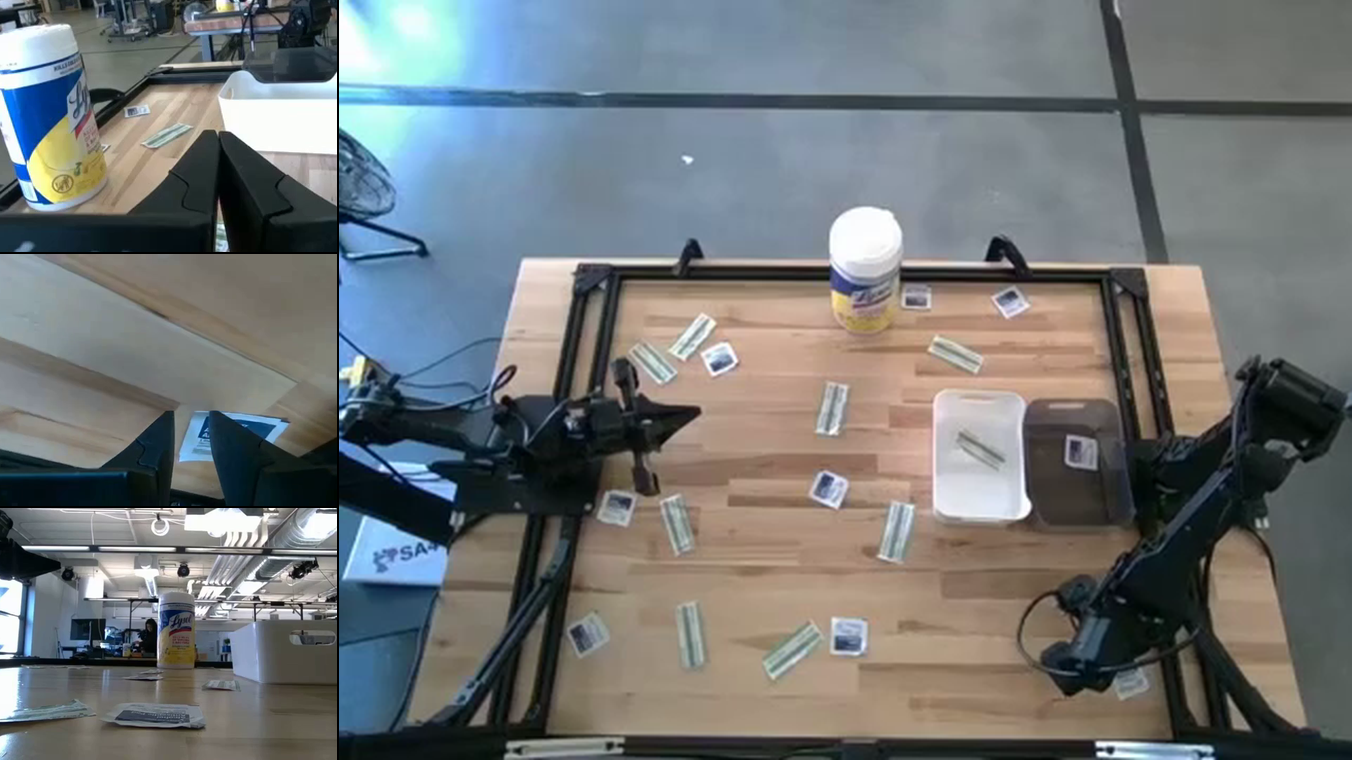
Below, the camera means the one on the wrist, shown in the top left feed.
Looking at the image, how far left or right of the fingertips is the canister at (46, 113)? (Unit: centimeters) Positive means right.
-16.7
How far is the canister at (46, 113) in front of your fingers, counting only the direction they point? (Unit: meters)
0.228
